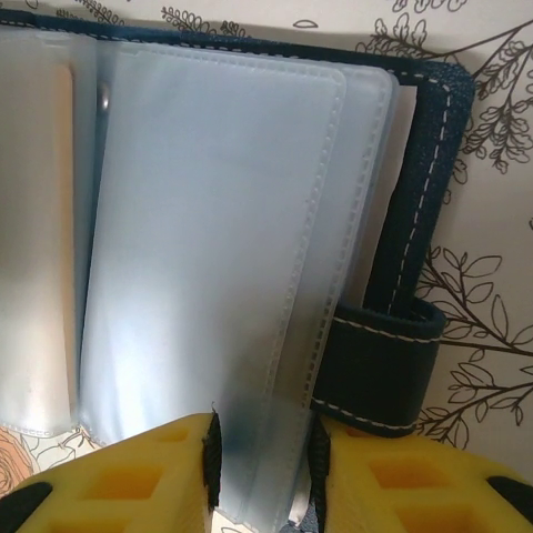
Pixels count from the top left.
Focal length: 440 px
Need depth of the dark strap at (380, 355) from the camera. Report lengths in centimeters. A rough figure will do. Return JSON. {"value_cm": 7}
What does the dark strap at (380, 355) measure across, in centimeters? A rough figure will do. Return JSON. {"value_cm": 2}
